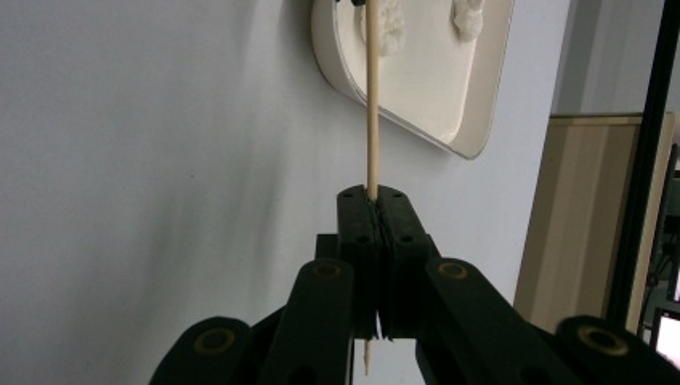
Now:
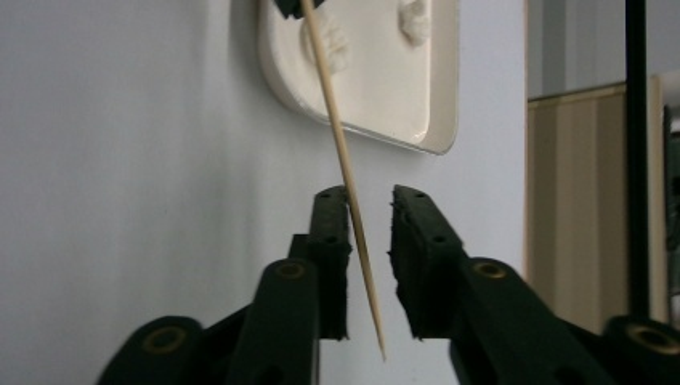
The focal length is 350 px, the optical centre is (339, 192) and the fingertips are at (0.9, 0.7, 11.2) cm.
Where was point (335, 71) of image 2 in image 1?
[386, 54]
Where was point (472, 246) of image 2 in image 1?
[471, 255]
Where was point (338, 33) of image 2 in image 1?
[395, 13]
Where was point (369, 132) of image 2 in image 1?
[406, 123]
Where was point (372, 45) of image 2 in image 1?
[423, 33]
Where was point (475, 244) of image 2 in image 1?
[478, 255]
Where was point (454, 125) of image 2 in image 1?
[487, 130]
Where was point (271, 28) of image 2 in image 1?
out of view
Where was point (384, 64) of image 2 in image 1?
[430, 56]
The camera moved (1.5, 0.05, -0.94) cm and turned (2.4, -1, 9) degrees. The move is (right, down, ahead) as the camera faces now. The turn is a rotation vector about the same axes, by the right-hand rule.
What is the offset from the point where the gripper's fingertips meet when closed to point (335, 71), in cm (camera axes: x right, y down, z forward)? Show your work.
Same point in image 1: (386, 54)
Lens distortion: small
With the camera's turn undone = (386, 54) rotated by (-2.4, 1, -9) degrees = (371, 64)
Parallax in x = 371 - 335 = 36 px
Pixels from centre = 371 - 339 = 32 px
Depth = (focal length * move right - pixels from centre * move ahead) / parallax = (350 * 1.5 - 32 * (-0.94)) / 36 = (525 - (-30.08)) / 36 = 555.08 / 36 = 15.4 cm
Right of the camera = (x - centre x) * depth / focal length = (335 - 339) * 15.4 / 350 = -0.2 cm
Down from the camera = (y - centre y) * depth / focal length = (71 - 192) * 15.4 / 350 = -5.3 cm
From the fingertips = (right, down, depth) - fingertips = (-0.2, -5.3, 15.4) - (0.9, 0.7, 11.2) = (-1.1, -6.0, 4.2) cm
Would the fingertips close on that exact spot? no
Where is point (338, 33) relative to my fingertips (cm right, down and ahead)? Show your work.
Same point in image 1: (395, 13)
Lens distortion: small
With the camera's turn undone = (395, 13) rotated by (-2.4, 1, -9) degrees = (373, 24)
Parallax in x = 373 - 338 = 35 px
Pixels from centre = 373 - 339 = 34 px
Depth = (focal length * move right - pixels from centre * move ahead) / parallax = (350 * 1.5 - 34 * (-0.94)) / 35 = (525 - (-31.96)) / 35 = 556.96 / 35 = 15.9 cm
Right of the camera = (x - centre x) * depth / focal length = (338 - 339) * 15.9 / 350 = 0.0 cm
Down from the camera = (y - centre y) * depth / focal length = (33 - 192) * 15.9 / 350 = -7.2 cm
From the fingertips = (right, down, depth) - fingertips = (0.0, -7.2, 15.9) - (0.9, 0.7, 11.2) = (-0.9, -7.9, 4.7) cm
Would the fingertips close on that exact spot? no
